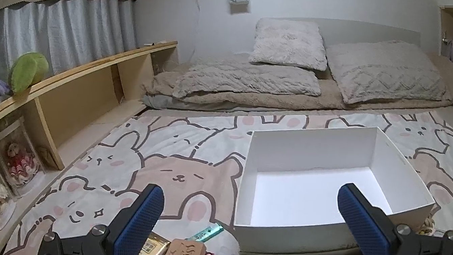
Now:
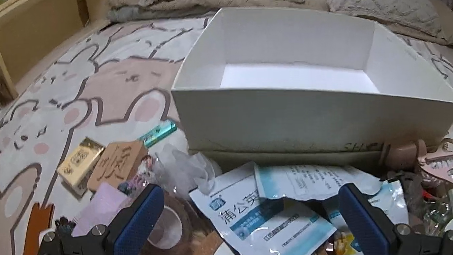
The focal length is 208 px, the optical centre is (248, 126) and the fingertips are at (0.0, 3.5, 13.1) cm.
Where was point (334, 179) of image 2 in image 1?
out of view
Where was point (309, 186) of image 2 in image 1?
out of view
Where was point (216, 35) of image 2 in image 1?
[251, 157]
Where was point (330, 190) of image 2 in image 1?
out of view
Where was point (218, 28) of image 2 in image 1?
[253, 149]
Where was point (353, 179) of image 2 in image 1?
out of view
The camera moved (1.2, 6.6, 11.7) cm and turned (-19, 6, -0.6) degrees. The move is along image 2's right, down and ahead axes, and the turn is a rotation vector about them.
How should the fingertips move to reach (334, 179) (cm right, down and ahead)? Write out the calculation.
Match in image 1: out of view, so can't triangulate
Estimated depth ~ 15.1 cm
Right of the camera ~ 6.8 cm
Down from the camera ~ 4.3 cm
Offset = (right, down, depth) - fingertips = (6.8, 4.3, 15.1) - (0.0, 3.5, 13.1) = (6.8, 0.8, 2.0) cm
Between the fingers? no
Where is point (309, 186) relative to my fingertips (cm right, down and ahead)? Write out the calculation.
Match in image 1: out of view, so can't triangulate
Estimated depth ~ 14.5 cm
Right of the camera ~ 4.5 cm
Down from the camera ~ 4.5 cm
Offset = (right, down, depth) - fingertips = (4.5, 4.5, 14.5) - (0.0, 3.5, 13.1) = (4.5, 1.0, 1.4) cm
Between the fingers? maybe
